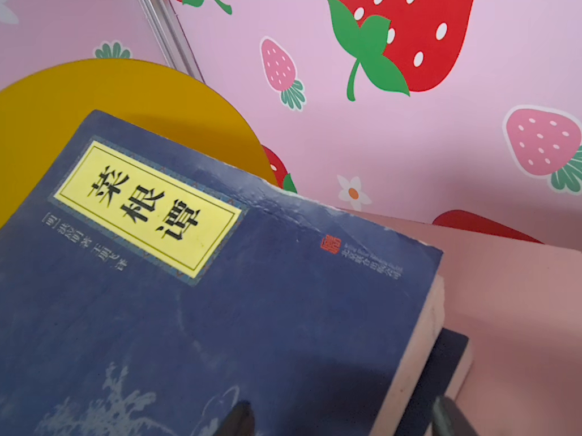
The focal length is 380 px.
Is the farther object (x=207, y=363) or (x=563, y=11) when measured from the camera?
(x=563, y=11)

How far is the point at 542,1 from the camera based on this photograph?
27.3cm

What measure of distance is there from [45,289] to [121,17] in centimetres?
57.3

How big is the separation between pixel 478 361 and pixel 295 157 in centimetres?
50.8

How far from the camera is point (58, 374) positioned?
0.15m

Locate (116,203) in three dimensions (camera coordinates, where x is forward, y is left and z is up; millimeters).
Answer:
(177, 73, 6)

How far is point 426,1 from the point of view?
1.116ft

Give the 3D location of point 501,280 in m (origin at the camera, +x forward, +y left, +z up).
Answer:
(0.157, -0.093, -0.026)

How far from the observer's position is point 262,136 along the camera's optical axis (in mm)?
651

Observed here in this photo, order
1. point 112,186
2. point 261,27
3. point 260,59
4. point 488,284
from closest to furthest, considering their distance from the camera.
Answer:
1. point 488,284
2. point 112,186
3. point 261,27
4. point 260,59

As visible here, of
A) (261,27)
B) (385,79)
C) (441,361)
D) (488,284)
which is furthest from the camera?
(261,27)

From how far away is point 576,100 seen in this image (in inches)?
11.36

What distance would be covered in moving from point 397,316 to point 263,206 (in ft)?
0.22

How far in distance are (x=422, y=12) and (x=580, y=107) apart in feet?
0.54

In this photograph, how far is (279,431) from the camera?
0.11m

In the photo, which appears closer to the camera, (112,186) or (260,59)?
(112,186)

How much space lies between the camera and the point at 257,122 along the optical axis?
64.3 cm

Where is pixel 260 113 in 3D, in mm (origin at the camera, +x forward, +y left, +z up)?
(621, 45, 159)

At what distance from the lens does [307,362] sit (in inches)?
4.71

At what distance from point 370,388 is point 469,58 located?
33.1 centimetres

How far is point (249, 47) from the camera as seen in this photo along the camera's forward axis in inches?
21.85

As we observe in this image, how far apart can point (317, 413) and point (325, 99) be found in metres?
0.44

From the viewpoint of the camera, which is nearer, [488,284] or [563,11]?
[488,284]
